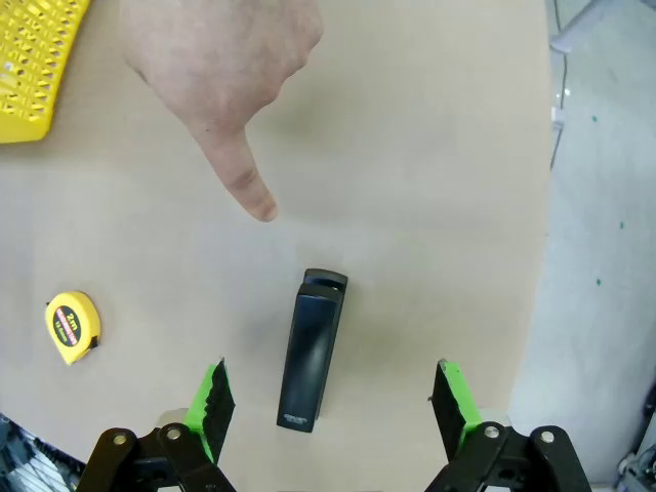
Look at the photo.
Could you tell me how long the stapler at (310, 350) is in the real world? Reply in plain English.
Measured along its longest side, the stapler at (310, 350) is about 12.1 cm.
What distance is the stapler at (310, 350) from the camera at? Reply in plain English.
The stapler at (310, 350) has a depth from the camera of 23.5 cm.
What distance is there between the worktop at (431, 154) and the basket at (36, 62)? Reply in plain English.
The actual distance between the worktop at (431, 154) and the basket at (36, 62) is close to 36.6 cm.
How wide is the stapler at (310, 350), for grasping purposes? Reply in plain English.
Width-wise, the stapler at (310, 350) comes in at 2.9 cm.
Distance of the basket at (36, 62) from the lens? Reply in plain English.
The camera is separated from the basket at (36, 62) by 23.3 cm.
